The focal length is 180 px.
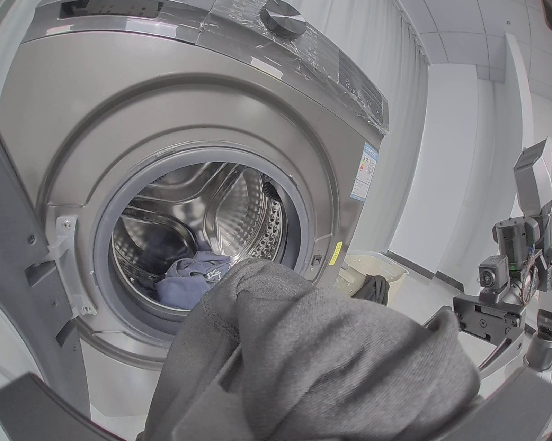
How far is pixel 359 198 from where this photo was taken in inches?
14.05

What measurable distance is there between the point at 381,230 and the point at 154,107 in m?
2.186

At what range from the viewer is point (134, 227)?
0.402 meters

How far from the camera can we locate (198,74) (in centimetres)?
14.0

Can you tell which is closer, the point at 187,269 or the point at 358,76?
the point at 358,76

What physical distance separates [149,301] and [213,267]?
0.756 feet

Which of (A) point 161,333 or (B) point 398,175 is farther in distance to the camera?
(B) point 398,175

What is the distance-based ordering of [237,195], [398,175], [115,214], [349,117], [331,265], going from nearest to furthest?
[115,214], [349,117], [331,265], [237,195], [398,175]

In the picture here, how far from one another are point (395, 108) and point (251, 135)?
183.5 cm

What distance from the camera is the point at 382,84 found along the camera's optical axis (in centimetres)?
112.6

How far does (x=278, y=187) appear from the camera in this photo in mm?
253

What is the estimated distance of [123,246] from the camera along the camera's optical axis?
1.296 feet

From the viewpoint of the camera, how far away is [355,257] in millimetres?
902

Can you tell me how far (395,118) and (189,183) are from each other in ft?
6.081

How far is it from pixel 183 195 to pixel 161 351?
35.6 centimetres

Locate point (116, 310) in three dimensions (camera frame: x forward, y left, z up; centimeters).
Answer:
(16.4, 20.6, -11.3)

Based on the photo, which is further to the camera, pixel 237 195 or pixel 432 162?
pixel 432 162

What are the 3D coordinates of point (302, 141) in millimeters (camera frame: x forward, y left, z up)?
(241, -37, 111)

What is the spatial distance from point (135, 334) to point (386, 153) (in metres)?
1.908

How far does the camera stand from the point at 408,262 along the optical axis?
196.8cm

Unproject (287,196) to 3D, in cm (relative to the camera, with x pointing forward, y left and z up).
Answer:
(26.0, -1.7, 3.5)

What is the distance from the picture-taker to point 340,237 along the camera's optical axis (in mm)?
363

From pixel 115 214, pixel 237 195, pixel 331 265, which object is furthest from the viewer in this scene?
pixel 237 195
